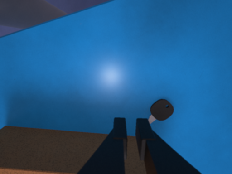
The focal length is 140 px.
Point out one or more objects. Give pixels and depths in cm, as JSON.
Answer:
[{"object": "key", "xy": [160, 110], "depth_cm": 17.3}]

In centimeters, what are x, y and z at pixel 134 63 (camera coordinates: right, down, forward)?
(2.2, -2.7, 16.0)

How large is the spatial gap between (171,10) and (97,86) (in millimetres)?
115

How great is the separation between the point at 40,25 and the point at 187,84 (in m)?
0.18

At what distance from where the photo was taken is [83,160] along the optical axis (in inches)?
5.61

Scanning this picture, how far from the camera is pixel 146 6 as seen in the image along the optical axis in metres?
0.14

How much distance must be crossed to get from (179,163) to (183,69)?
0.406ft

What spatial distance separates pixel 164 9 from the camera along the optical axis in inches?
5.66

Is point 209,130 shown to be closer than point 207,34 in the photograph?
No

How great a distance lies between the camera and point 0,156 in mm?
139

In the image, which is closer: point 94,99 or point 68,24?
point 68,24

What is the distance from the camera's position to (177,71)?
0.16m

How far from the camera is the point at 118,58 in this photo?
0.523ft

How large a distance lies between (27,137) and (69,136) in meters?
0.05

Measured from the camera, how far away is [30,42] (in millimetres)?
157

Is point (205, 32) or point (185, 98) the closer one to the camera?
point (205, 32)

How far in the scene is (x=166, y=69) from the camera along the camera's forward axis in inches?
6.36

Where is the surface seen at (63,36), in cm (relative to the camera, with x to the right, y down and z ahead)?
(-5.7, -5.5, 15.4)
